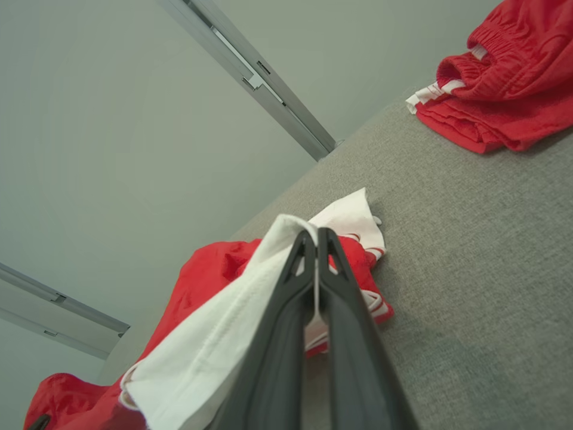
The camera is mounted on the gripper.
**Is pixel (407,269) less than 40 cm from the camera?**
Yep

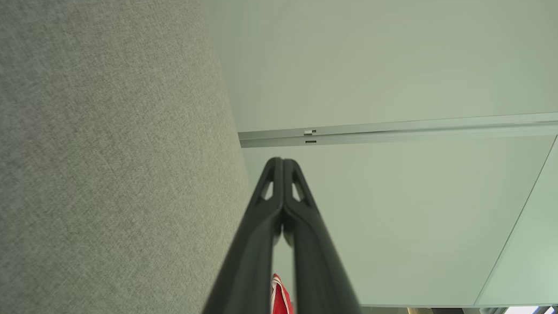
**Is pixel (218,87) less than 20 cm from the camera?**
Nope

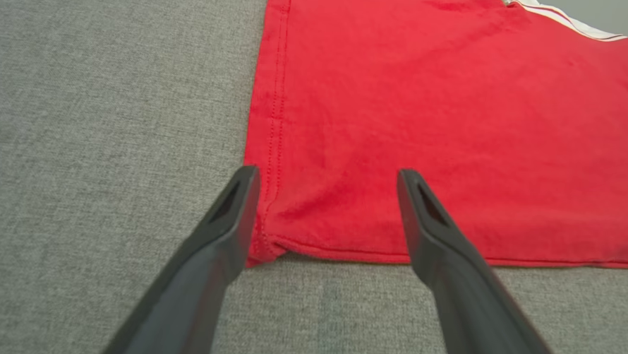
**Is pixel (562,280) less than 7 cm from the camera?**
Nope

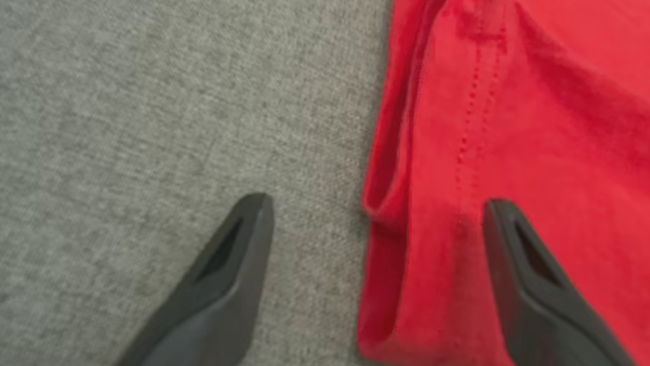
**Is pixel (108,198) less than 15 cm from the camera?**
Yep

